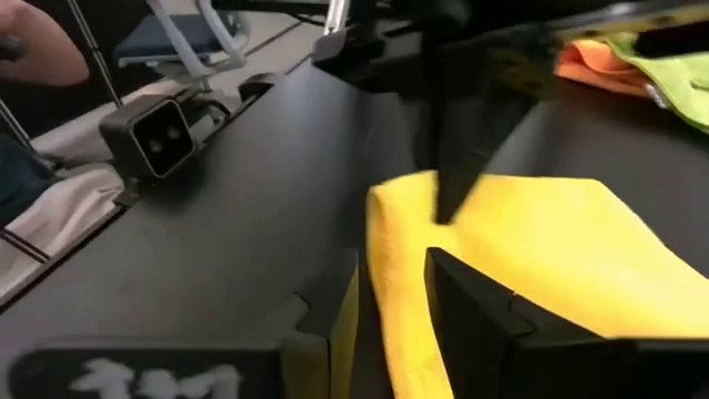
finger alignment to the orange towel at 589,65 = 21.0 centimeters right and 5.8 centimeters up.
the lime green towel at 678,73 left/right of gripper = Right.
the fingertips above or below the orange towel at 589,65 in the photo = Below.
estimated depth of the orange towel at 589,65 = 33.5 centimeters.
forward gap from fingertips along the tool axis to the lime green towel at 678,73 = 22.2 centimeters.
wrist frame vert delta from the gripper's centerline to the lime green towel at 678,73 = 5.2 centimeters up.
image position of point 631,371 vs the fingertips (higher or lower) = Lower.
